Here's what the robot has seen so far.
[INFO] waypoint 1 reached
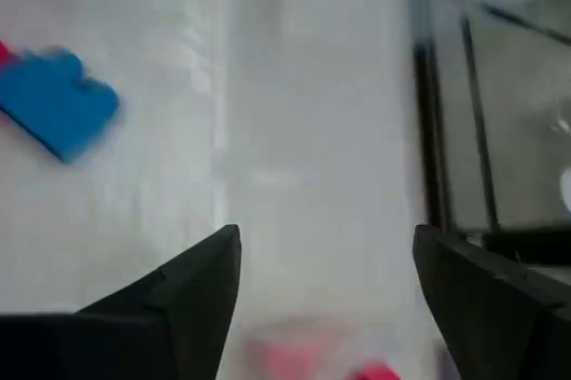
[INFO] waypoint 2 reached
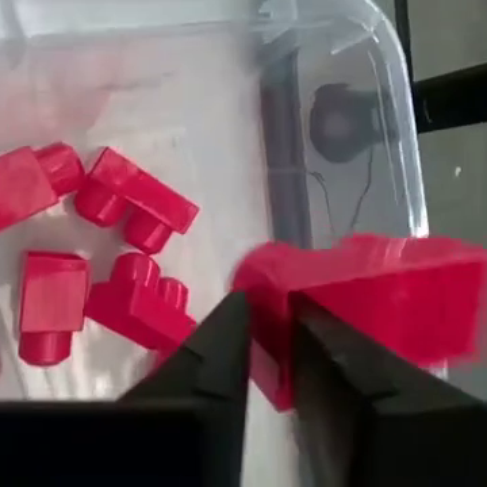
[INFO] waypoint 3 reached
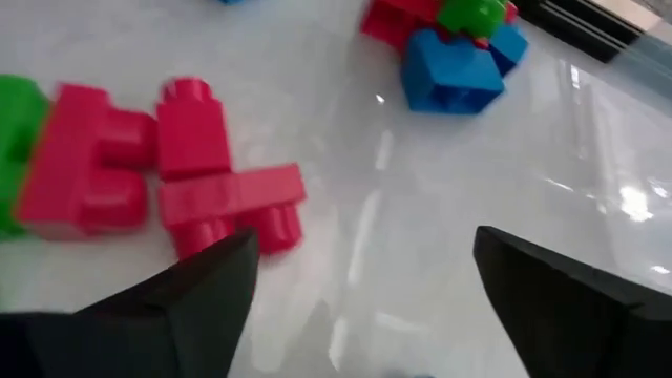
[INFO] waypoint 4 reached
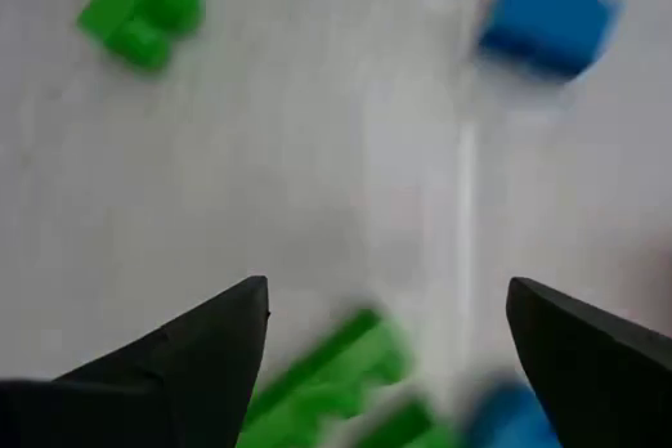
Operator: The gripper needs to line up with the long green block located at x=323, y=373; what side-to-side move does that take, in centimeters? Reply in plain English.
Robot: 2.5 cm to the left to line up with the long green block located at x=323, y=373.
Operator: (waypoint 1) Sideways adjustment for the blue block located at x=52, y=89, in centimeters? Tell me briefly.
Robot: Close to 17.0 cm to the left.
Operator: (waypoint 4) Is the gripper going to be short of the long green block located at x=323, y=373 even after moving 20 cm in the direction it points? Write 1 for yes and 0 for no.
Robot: 0
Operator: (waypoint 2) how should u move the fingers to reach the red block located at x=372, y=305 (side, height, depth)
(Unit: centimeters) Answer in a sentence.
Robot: Move the gripper 2.5 cm to the right, 0.6 cm up and 0.4 cm back.
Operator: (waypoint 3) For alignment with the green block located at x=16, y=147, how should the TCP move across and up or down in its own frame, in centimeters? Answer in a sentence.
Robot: Adjust 13.9 cm to the left and 2.4 cm up.
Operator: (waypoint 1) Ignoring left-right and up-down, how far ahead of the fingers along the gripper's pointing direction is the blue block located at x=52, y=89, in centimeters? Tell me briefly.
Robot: Estimated 14.2 cm.
